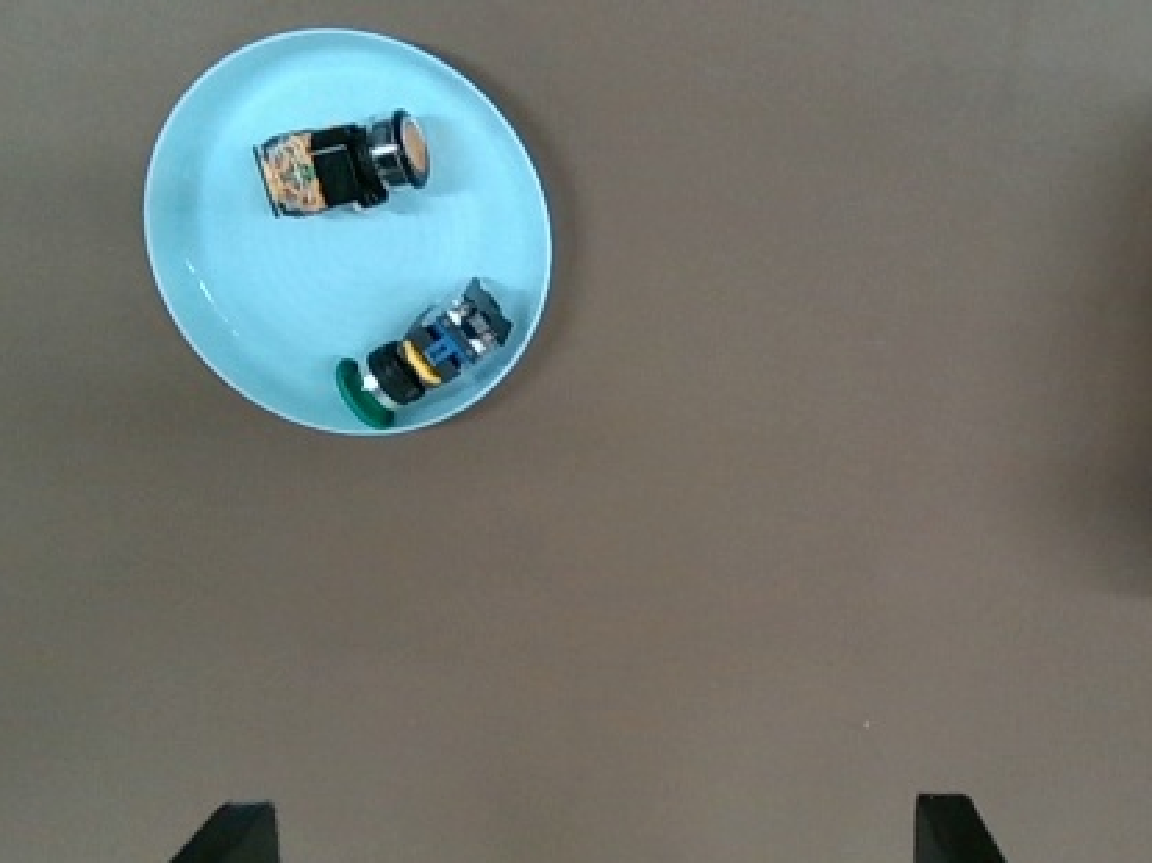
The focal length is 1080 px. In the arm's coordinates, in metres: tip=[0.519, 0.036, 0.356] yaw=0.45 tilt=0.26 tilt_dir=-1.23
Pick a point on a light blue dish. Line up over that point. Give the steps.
Light blue dish: at (270, 295)
Spot straight below the gripper: (670, 282)
Error right in the picture ≈ -0.193 m
Error up in the picture ≈ -0.004 m
Picture right, in the arm's axes = (cos(yaw), sin(yaw)) = (cos(0.45), sin(0.45)) = (0.900, 0.435)
Picture up, in the arm's axes = (-sin(yaw), cos(yaw)) = (-0.435, 0.900)
Move = error right · picture right + error up · picture up = -0.193 · (0.900, 0.435) + (-0.004) · (-0.435, 0.900) = (-0.172, -0.088) m
Target = tip + move = (0.519, 0.036) + (-0.172, -0.088) = (0.347, -0.052) m
Length of the move = √((-0.172)² + (-0.088)²) = 0.193 m
Lined up before the move (within 0.02 m)? 0.193 ≥ 0.02, so no
